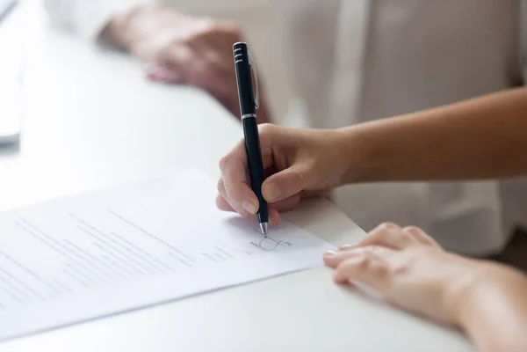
1. The pen clip at (256, 80) to the black pen at (250, 127), how far?
A. 3 cm
B. 9 cm
C. 5 cm
C
2. From this vantage point, how far off is the pen clip at (256, 80)?
A. 69 cm
B. 35 cm
C. 9 cm
D. 17 cm
A
3. What distance separates the black pen at (250, 127) from the camera?
A. 28 cm
B. 43 cm
C. 100 cm
D. 65 cm
D
4. Of the surface at (273, 160) and the surface at (15, 283), which lies nearer to the camera?
A. the surface at (15, 283)
B. the surface at (273, 160)
A
